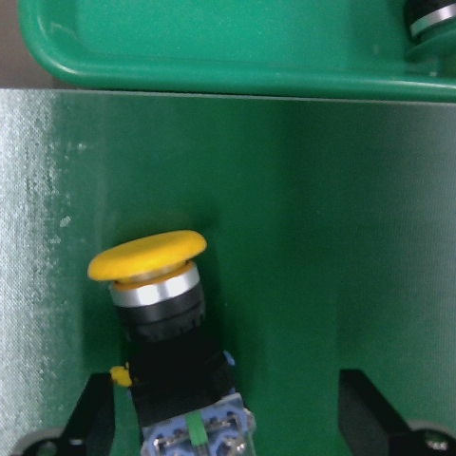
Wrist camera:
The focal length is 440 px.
Is it false that the yellow button at <158, 252> sits right of the photo's centre?
Answer:
yes
If only the right half of the picture were kept, would the part of the green tray at <335, 49> be cropped out?
Answer:
no
Which side of centre would the yellow button at <158, 252> appear on in a copy of this photo wrongly mirrored left-to-right twice, left or right?
Answer:
left
